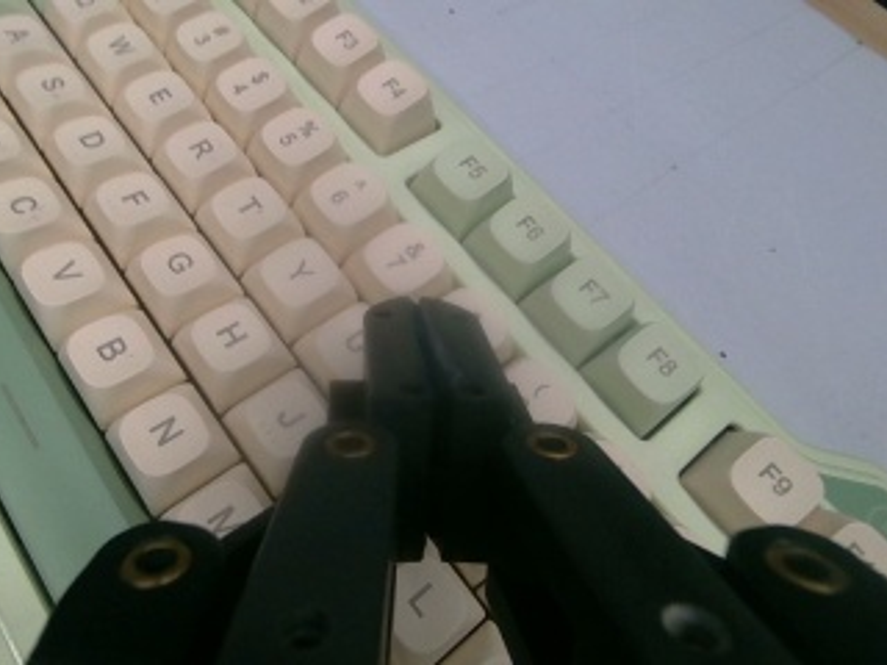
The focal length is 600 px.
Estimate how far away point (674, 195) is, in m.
0.199
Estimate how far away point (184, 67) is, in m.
0.144
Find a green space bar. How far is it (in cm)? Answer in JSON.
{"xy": [65, 494], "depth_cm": 9.7}
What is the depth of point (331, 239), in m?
0.126
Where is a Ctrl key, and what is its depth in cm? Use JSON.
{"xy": [752, 480], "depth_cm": 10.9}
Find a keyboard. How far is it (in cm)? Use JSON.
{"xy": [115, 192], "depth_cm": 12.3}
